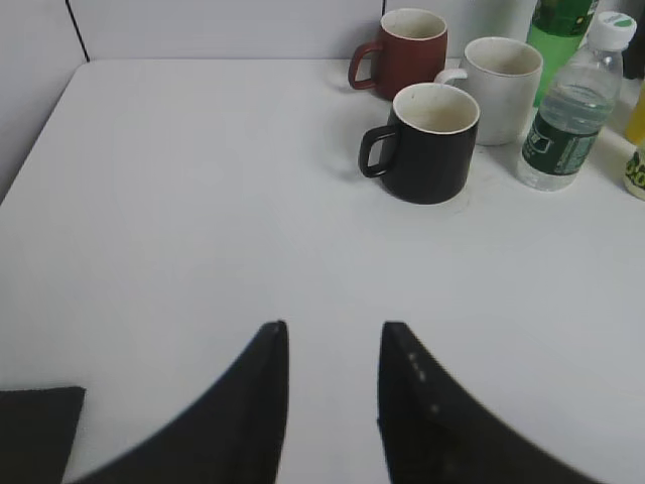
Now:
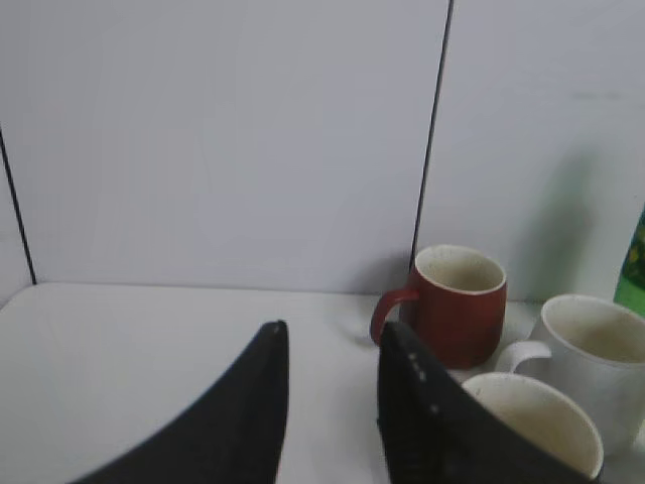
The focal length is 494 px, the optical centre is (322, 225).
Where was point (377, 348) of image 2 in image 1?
[354, 92]
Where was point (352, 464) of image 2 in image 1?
[335, 153]
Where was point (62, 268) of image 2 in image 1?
[108, 47]
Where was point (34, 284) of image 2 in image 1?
[88, 61]
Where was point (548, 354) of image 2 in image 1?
[465, 75]
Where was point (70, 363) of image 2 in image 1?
[137, 109]
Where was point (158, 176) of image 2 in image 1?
out of view
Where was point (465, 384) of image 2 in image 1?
[404, 90]
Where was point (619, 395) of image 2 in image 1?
[508, 97]
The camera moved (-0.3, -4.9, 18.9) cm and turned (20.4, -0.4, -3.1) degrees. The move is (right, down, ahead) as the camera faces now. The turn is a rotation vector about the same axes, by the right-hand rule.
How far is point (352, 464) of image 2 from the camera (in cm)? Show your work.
In image 1: (335, 153)
Lens distortion: small
Without the rotation = (335, 153) rotated by (-20.4, 0.4, 3.1) degrees = (338, 332)
Disparity in y = 332 - 464 = -132 px
Pixels from centre = 332 - 225 = 107 px
Depth = (focal length * move down - pixels from centre * move ahead) / disparity = (494 * (-4.9) - 107 * 18.9) / (-132) = (-2420.6 - 2022.3) / (-132) = -4442.9 / (-132) = 33.7 cm
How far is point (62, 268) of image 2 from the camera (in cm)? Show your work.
In image 1: (108, 47)
Lens distortion: small
Without the rotation = (108, 47) rotated by (-20.4, 0.4, 3.1) degrees = (130, 220)
Disparity in x = 130 - 62 = 68 px
Pixels from centre = 130 - 322 = -192 px
Depth = (focal length * move right - pixels from centre * move ahead) / disparity = (494 * (-0.3) - (-192) * 18.9) / 68 = (-148.2 - (-3628.8)) / 68 = 3480.6 / 68 = 51.2 cm
